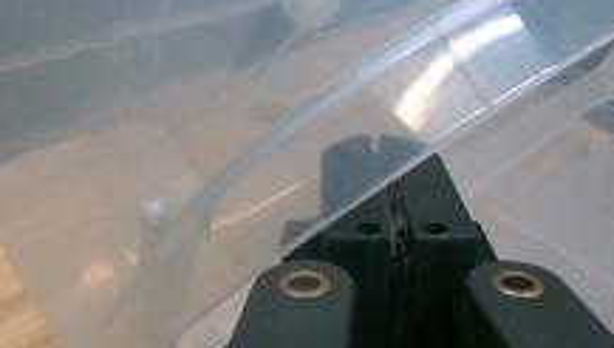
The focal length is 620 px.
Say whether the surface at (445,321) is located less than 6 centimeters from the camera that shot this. nope
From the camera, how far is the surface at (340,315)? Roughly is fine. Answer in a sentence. By my estimate, the surface at (340,315) is 7 centimeters from the camera.
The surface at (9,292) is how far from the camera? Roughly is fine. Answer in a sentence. Relative to the camera, the surface at (9,292) sits at a depth of 38 centimeters.
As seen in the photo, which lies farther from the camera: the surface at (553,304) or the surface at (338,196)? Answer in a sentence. Between the surface at (338,196) and the surface at (553,304), the one that lies farther from the camera is the surface at (338,196).
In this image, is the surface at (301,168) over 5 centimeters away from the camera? yep
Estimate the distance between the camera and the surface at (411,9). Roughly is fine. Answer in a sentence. Measured from the camera, the surface at (411,9) is 10 centimeters away.
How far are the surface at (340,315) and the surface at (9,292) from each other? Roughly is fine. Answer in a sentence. The 3D distance between the surface at (340,315) and the surface at (9,292) comes to 36 centimeters.
